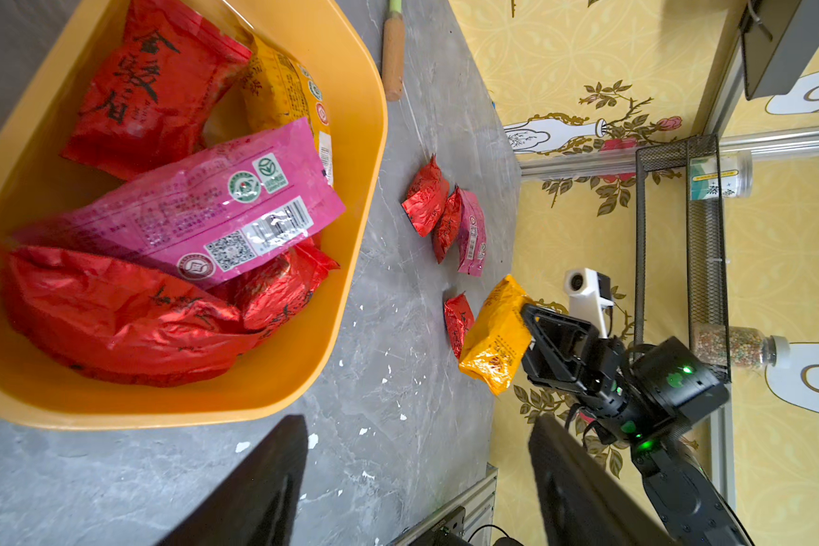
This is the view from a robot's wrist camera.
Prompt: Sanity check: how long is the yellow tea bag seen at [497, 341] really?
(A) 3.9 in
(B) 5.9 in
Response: (A) 3.9 in

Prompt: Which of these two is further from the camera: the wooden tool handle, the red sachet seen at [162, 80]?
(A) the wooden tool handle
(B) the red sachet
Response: (A) the wooden tool handle

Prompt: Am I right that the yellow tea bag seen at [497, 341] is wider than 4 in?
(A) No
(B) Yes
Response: (A) No

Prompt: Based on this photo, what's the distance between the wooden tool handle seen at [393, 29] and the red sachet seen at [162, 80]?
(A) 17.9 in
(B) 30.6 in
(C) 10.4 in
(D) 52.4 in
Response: (C) 10.4 in

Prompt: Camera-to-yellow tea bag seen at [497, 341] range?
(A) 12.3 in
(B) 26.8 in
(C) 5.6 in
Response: (A) 12.3 in

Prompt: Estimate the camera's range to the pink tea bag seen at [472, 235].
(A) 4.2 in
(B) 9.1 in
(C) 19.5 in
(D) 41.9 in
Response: (C) 19.5 in

